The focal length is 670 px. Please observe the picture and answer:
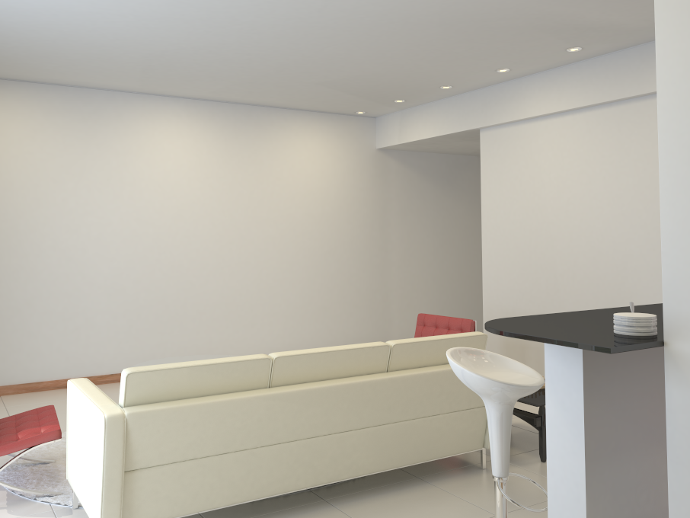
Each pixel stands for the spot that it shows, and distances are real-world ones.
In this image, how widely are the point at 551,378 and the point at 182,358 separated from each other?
4462 millimetres

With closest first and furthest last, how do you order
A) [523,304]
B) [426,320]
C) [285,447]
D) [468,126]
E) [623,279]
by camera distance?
1. [285,447]
2. [623,279]
3. [426,320]
4. [523,304]
5. [468,126]

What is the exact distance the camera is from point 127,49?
5.71m

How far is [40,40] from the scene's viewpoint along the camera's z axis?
5410 millimetres

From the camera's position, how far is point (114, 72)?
6.50 meters

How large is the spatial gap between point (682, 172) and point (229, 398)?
235 centimetres

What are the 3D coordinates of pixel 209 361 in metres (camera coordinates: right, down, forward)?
(-0.70, 0.52, 3.51)

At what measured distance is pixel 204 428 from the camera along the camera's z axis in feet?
11.3

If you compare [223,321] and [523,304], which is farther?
[223,321]

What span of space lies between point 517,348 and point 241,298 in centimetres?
323

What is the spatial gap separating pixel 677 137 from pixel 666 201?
21cm

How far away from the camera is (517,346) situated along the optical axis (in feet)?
23.6

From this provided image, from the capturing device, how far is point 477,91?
742 cm

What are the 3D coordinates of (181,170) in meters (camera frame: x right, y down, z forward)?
(-1.89, -1.02, 7.70)

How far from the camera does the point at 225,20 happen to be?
4.96 m

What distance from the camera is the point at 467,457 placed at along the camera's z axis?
488 centimetres

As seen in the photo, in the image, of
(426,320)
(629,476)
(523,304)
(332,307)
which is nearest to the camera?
(629,476)

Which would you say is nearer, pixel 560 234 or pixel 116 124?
pixel 560 234

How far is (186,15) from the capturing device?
4829mm

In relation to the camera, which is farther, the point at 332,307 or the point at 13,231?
the point at 332,307

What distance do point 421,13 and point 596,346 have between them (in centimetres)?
341

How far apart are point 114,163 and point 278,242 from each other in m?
2.18

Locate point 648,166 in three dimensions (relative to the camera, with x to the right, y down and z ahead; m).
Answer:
(2.62, -0.80, 5.81)
